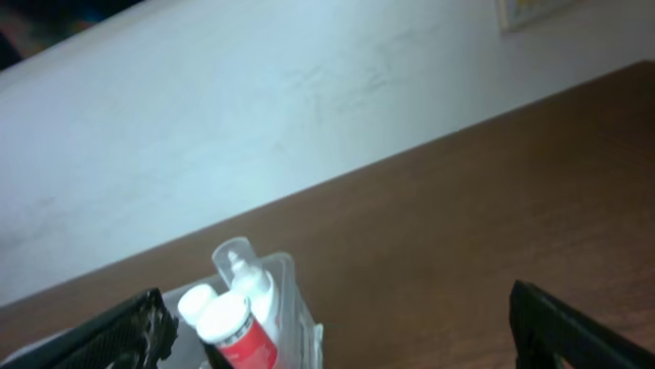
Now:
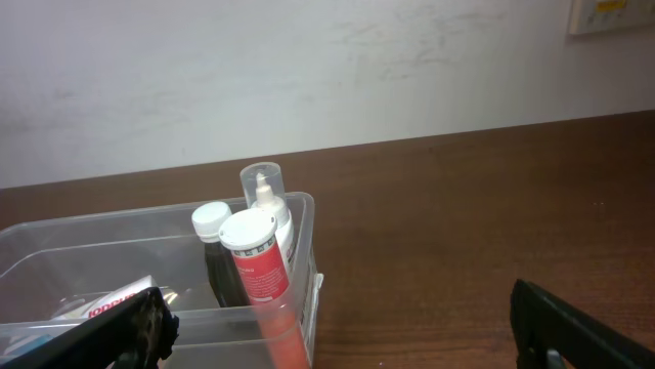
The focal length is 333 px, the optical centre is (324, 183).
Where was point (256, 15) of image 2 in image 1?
[210, 85]
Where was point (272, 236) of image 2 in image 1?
[248, 316]
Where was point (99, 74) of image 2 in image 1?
[79, 172]
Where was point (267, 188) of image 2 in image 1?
[241, 263]
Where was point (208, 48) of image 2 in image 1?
[173, 125]
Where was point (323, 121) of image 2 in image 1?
[298, 163]
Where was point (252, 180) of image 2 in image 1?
[224, 262]
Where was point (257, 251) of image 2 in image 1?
[236, 337]
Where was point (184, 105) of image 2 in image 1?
[164, 181]
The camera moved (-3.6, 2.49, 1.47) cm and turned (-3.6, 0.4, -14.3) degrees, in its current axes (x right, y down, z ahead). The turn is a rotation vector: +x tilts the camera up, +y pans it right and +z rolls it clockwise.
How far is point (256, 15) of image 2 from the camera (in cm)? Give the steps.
Match in image 1: (210, 85)
Lens distortion: small
Corrected for the turn = (210, 85) rotated by (3.6, -0.4, 14.3) degrees = (236, 35)
Shift in x = 236 - 256 = -20 px
Pixels from centre = 236 - 324 = -88 px
Depth = (focal length * move right - pixels from centre * move ahead) / shift = (333 * (-3.6) - (-88) * 1.47) / (-20) = (-1198.8 - (-129.36)) / (-20) = -1069.44 / (-20) = 53.5 cm
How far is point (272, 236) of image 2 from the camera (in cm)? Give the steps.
Match in image 1: (248, 316)
Lens distortion: small
Corrected for the turn = (248, 316) rotated by (3.6, -0.4, 14.3) degrees = (220, 270)
Shift in x = 220 - 272 = -52 px
Pixels from centre = 220 - 324 = -104 px
Depth = (focal length * move right - pixels from centre * move ahead) / shift = (333 * (-3.6) - (-104) * 1.47) / (-52) = (-1198.8 - (-152.88)) / (-52) = -1045.92 / (-52) = 20.1 cm
